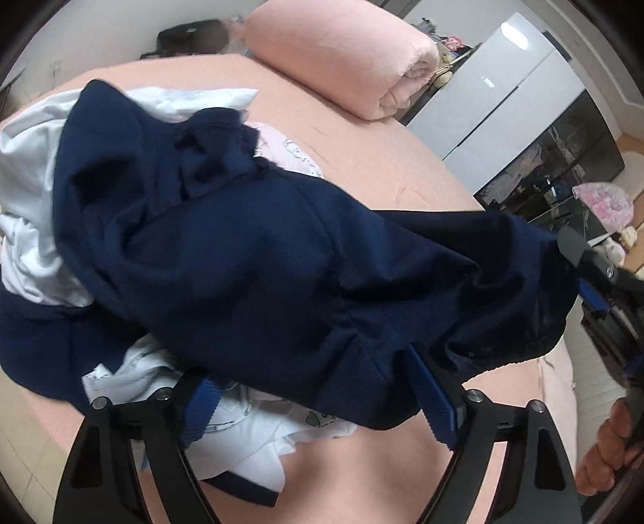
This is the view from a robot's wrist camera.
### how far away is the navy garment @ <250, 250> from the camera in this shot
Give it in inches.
I'd estimate 3.4 in.

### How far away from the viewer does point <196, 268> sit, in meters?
Estimated at 0.079 m.

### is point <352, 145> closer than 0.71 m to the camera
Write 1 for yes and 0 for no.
1

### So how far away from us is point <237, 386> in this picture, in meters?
0.142 m or so.

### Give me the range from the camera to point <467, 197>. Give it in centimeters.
I'd estimate 92.2 cm.

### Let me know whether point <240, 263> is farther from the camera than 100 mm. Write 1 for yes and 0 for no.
0

